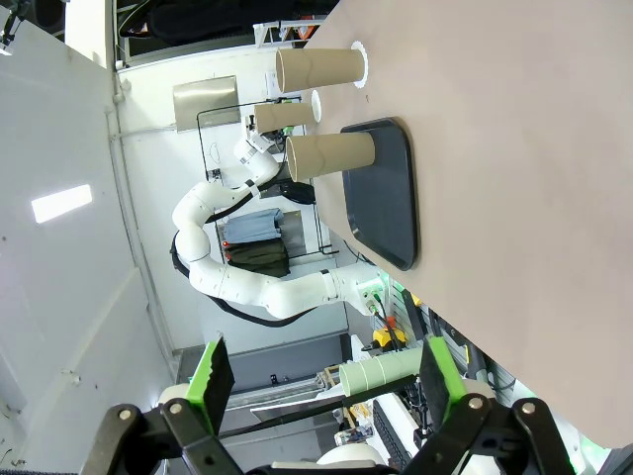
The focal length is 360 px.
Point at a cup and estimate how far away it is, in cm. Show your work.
Position in the image: (315, 155)
Endpoints: (328, 135), (333, 171)
Apparent size = sqrt((333 - 328)^2 + (171 - 135)^2) = 36 px
Real size ≈ 6.8 cm
Distance from the camera = focal length * real size / apparent size = 360 * 6.8 / 36 = 68.0 cm
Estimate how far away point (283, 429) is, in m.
3.200
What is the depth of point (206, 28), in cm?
192.3
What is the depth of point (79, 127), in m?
2.570
